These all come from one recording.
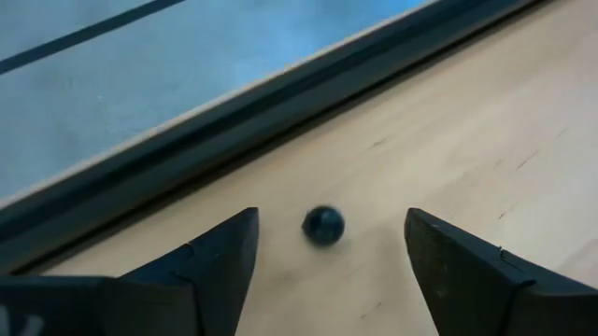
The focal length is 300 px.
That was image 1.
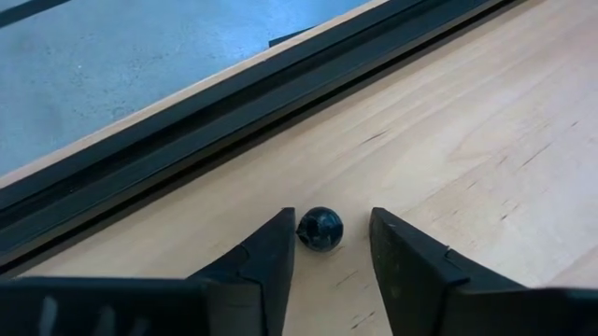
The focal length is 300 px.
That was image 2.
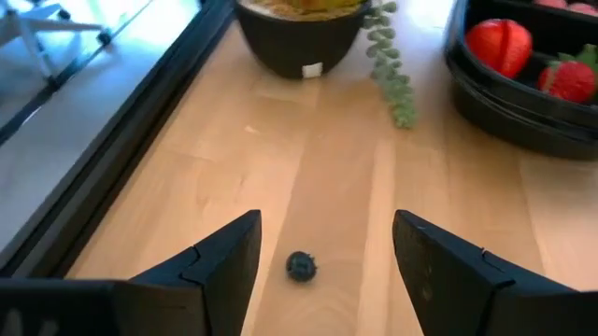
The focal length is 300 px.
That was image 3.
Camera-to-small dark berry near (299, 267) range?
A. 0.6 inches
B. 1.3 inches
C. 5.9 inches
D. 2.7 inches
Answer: C. 5.9 inches
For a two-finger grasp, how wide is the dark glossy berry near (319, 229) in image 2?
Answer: 0.6 inches.
